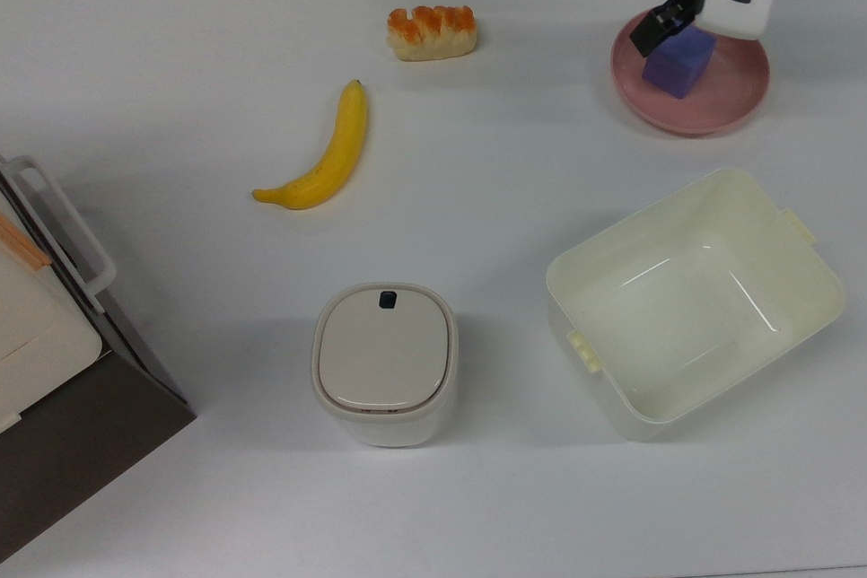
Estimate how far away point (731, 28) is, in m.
0.756
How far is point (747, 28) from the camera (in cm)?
75.6
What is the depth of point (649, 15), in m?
0.848
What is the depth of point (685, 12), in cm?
84.8
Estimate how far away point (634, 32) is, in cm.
88.4
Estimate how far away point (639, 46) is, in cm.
89.0
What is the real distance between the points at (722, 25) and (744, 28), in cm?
2.1
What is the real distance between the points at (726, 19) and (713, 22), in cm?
1.3
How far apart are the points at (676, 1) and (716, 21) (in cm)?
10.8
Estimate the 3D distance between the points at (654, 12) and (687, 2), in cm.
3.4
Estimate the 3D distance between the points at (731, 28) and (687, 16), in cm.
12.5
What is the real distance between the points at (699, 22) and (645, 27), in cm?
11.4
